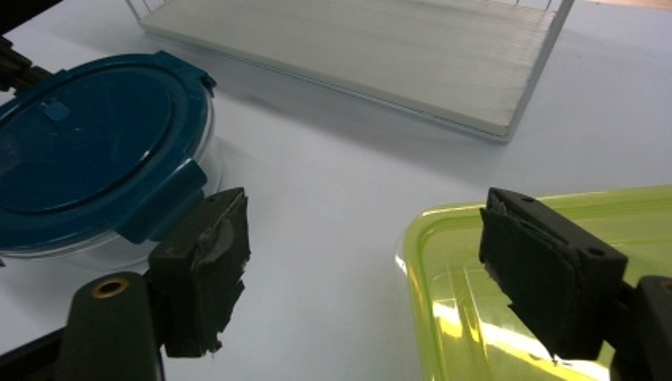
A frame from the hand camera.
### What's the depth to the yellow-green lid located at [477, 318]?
18.1 centimetres

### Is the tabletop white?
Yes, it's white.

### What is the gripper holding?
Nothing, it's open.

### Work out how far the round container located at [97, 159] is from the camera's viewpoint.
18.0 centimetres

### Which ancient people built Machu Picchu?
Machu Picchu was built by the Inca in the 15th century.

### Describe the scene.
A clear round container with a dark blue clip-on lid sits on the left of a white surface, and a translucent yellow-green item with a raised rim is at the lower right. A pale, flat rack-like object with thin wire sides is at the top. Two black gripper fingers reach in from the lower left and lower right.

